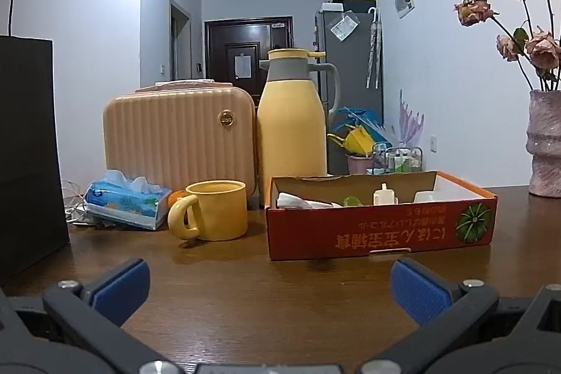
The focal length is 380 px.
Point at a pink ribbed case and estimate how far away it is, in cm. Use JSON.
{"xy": [178, 135], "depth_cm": 71.0}
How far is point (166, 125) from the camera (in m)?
0.707
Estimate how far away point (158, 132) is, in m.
0.709
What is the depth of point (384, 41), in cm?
303.0
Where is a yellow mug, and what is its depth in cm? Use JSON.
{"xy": [215, 206], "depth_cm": 55.8}
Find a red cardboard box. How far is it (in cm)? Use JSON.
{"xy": [460, 215], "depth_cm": 47.0}
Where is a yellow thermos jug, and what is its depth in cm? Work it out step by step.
Pixel: (291, 124)
Edges: (294, 176), (301, 49)
Size in the image = sqrt((301 - 294)**2 + (176 - 49)**2) = 127 px
True size ~ 24.8 cm
Distance = focal length * true size / size in the image = 380 * 24.8 / 127 = 74.2 cm
